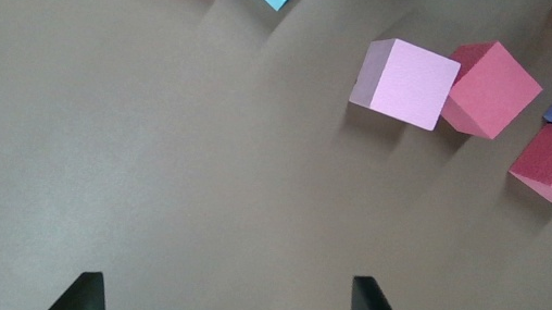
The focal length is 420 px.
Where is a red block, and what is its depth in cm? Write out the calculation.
Location: (492, 89)
Edge pixels: (448, 121), (512, 57)
Size in pixels = sqrt((512 - 448)**2 + (121 - 57)**2) = 91 px
Real size ~ 7.7 cm
Depth = focal length * real size / size in pixels = 420 * 7.7 / 91 = 35.5 cm
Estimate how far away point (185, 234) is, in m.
0.422
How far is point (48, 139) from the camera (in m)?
0.402
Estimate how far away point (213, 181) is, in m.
0.415
